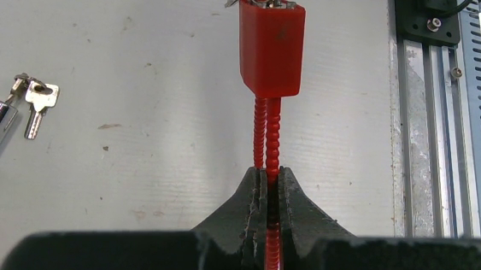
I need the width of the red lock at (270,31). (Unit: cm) 2.2cm
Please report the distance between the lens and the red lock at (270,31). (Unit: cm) 10.9cm
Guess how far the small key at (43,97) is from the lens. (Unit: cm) 23.4cm
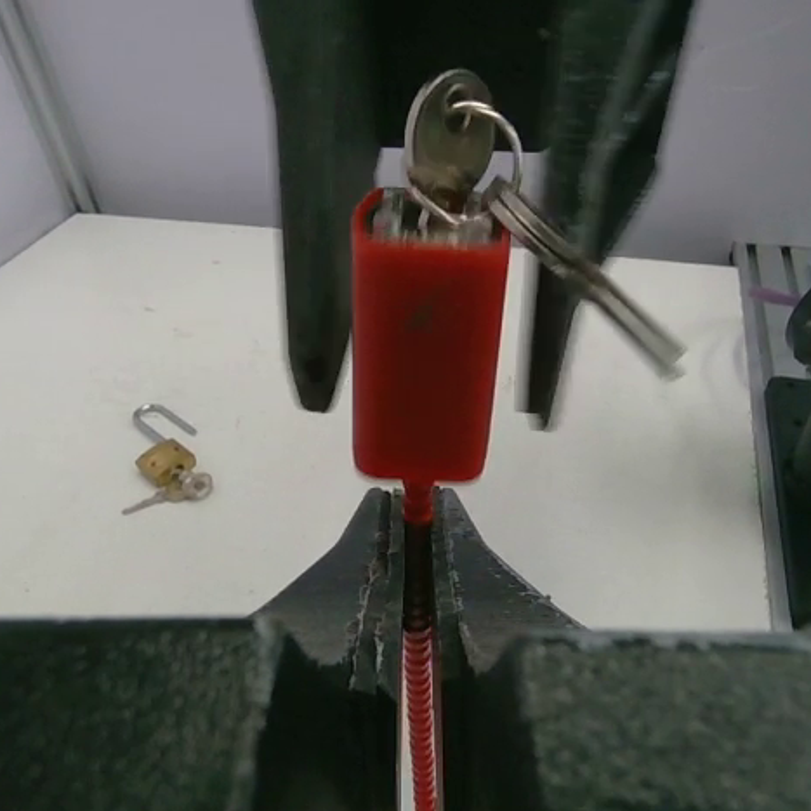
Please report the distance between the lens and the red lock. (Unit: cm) 7.6cm
